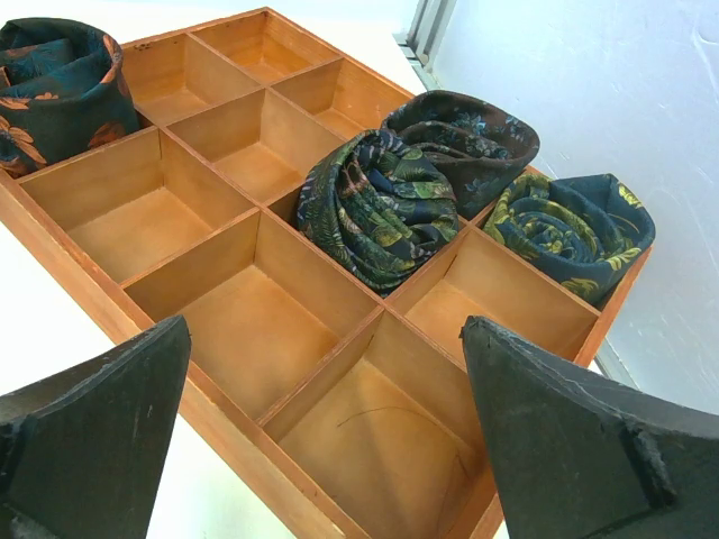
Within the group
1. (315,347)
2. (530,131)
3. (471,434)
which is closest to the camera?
(471,434)

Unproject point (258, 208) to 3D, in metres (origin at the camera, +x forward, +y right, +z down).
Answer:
(0.250, -0.053, -0.032)

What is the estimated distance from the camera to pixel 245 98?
315 millimetres

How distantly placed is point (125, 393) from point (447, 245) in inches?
7.61

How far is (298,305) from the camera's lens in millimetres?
267

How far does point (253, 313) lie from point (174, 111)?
0.623ft

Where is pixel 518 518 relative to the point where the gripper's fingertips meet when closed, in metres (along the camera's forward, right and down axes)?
(-0.039, 0.046, 0.038)

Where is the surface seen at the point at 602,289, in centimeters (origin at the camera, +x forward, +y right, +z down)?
(26.8, 13.0, 1.1)

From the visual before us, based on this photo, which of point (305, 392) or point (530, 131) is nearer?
point (305, 392)

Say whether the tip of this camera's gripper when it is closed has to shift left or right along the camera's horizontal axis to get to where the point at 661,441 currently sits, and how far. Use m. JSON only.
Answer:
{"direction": "right", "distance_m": 0.049}

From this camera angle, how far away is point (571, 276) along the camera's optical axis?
0.891 feet

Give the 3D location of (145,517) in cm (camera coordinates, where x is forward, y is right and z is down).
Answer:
(11.1, -5.1, 5.9)

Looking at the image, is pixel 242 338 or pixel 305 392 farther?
pixel 242 338

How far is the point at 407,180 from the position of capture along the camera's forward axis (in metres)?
0.26

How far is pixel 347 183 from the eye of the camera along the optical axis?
251 mm

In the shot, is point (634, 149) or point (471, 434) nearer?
point (471, 434)

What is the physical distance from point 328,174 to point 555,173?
22.2cm

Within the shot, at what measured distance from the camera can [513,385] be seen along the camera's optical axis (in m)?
0.11

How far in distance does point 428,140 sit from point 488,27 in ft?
0.67

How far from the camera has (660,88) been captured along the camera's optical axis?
1.010ft

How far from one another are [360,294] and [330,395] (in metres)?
0.05

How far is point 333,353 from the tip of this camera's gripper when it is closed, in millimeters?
63

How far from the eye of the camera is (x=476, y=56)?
46.7 cm

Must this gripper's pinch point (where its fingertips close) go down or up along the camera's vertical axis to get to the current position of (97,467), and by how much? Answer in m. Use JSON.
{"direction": "down", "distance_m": 0.020}

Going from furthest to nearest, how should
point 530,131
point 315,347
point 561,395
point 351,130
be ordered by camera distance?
point 351,130 → point 530,131 → point 315,347 → point 561,395

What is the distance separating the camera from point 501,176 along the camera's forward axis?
0.28 metres

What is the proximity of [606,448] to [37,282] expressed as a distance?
26.7 cm
